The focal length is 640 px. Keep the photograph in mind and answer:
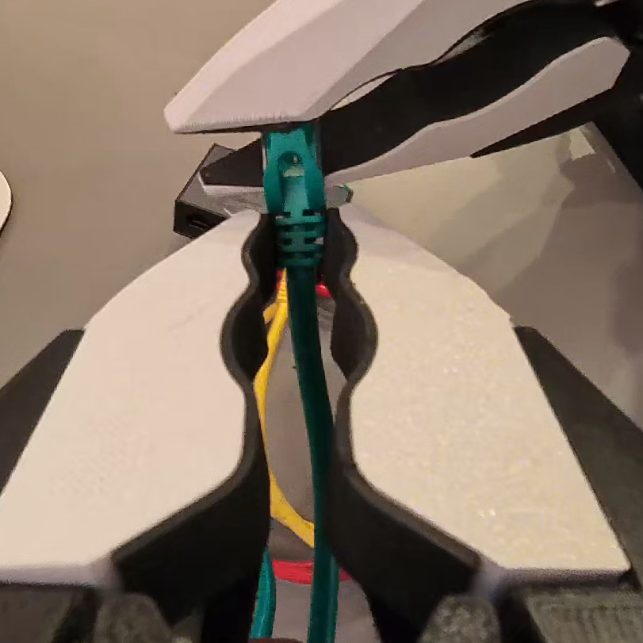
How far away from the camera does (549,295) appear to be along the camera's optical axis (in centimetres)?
36.5

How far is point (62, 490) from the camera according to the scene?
0.233 ft

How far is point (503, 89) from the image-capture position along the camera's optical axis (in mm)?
136

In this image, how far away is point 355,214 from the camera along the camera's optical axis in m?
0.120

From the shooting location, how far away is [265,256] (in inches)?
4.74

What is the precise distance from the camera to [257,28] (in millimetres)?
108

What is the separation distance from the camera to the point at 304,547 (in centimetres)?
30.3

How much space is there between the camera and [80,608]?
63 millimetres

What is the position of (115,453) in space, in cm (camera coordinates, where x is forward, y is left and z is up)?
(7.5, 2.4, -1.5)

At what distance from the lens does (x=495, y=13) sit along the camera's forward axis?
0.111 meters
